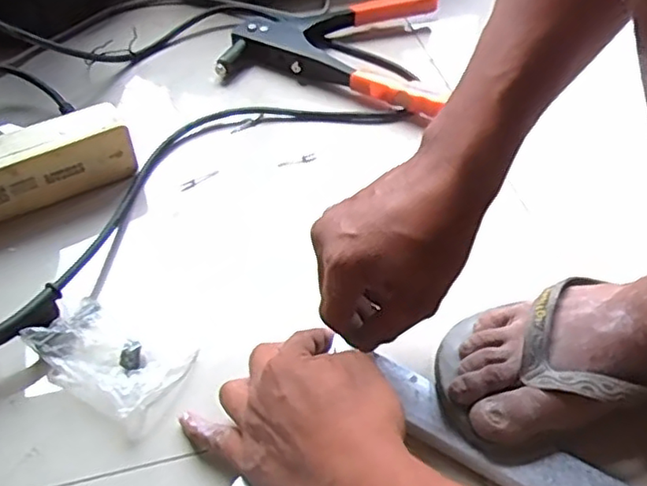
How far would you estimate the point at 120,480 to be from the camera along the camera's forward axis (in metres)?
0.379

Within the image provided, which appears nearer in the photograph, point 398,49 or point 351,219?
point 351,219

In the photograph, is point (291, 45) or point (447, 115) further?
point (291, 45)

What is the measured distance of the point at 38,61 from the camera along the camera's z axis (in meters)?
0.644

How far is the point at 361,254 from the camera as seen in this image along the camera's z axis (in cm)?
34.4

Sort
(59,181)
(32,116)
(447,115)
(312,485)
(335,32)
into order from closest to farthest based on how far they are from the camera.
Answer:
(312,485)
(447,115)
(59,181)
(32,116)
(335,32)

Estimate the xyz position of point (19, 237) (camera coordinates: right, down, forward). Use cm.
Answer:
(-25.2, -0.4, 50.7)

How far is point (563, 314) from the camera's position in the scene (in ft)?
1.365

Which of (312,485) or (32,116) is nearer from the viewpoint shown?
(312,485)

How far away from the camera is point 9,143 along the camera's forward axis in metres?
0.481

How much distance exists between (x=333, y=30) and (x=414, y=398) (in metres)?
0.443

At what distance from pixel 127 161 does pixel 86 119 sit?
48mm

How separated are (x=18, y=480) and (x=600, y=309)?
0.385 meters

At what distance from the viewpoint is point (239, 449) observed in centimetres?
36.3

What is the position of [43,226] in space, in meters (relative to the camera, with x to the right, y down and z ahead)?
(-0.236, -0.014, 0.516)

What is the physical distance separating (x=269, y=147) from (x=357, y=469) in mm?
356

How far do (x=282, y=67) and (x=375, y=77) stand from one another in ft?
0.335

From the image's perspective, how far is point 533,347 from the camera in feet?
1.290

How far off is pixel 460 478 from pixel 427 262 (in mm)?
144

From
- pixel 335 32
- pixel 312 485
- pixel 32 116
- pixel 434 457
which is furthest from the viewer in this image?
pixel 335 32

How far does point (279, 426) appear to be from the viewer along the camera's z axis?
1.090 feet

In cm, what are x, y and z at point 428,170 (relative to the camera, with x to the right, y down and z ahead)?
(5.9, -4.1, 34.8)

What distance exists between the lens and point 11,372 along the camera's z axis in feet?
1.383
